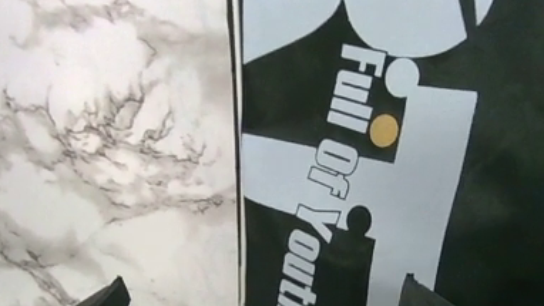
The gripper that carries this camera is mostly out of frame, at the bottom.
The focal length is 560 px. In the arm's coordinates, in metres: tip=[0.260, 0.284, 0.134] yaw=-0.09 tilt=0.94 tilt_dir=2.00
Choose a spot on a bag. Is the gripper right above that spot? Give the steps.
Bag: pixel (486, 73)
Going straight down, the gripper lands at: (373, 263)
Error right in the picture ≈ 0.038 m
Error up in the picture ≈ 0.064 m
Picture right, in the arm's axes = (cos(yaw), sin(yaw)) = (cos(-0.09), sin(-0.09)) = (0.996, -0.090)
Picture up, in the arm's axes = (-sin(yaw), cos(yaw)) = (0.090, 0.996)
Move = error right × picture right + error up × picture up = 0.038 × (0.996, -0.090) + 0.064 × (0.090, 0.996) = (0.044, 0.060) m
Target = tip + move = (0.260, 0.284) + (0.044, 0.060) = (0.304, 0.344) m
Length of the move = √(0.044² + 0.060²) = 0.074 m
Lined up (within 0.02 m)? 0.074 ≥ 0.02, so no
